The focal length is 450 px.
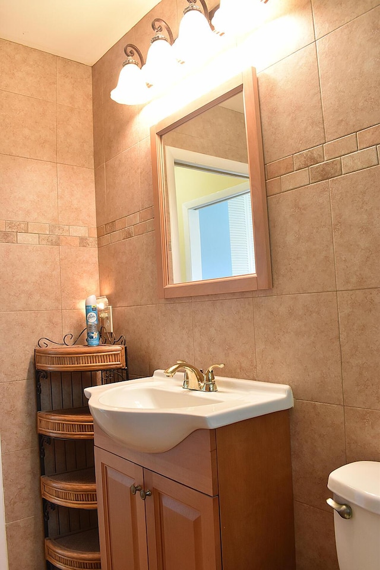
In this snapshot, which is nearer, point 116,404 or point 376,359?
point 376,359

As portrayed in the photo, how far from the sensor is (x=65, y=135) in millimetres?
2285

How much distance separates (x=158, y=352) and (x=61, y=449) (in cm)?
72

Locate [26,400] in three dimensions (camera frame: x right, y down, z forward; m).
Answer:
(-0.75, 0.53, 2.05)

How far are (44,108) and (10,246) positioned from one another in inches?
28.1

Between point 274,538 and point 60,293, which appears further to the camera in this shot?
point 60,293

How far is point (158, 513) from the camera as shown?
1312 mm

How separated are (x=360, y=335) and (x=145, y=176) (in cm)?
121

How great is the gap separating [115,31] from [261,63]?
3.23ft

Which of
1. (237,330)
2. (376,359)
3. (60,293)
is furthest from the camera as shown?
(60,293)

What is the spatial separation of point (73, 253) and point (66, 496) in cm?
111

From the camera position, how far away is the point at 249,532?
119 cm

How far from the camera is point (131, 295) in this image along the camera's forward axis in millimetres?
2086

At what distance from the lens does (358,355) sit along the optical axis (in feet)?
3.89

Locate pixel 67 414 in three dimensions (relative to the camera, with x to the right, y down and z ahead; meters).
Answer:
(-0.52, 0.56, 1.93)

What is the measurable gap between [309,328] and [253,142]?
0.61m

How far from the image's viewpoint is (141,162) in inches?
79.5

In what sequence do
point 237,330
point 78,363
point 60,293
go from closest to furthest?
1. point 237,330
2. point 78,363
3. point 60,293

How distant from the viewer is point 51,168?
2.22m

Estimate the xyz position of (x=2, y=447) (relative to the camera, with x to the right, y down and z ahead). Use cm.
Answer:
(-82, 71, 197)

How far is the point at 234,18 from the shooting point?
1.44 metres

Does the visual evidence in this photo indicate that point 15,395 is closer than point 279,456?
No

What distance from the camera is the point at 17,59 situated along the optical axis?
84.4 inches
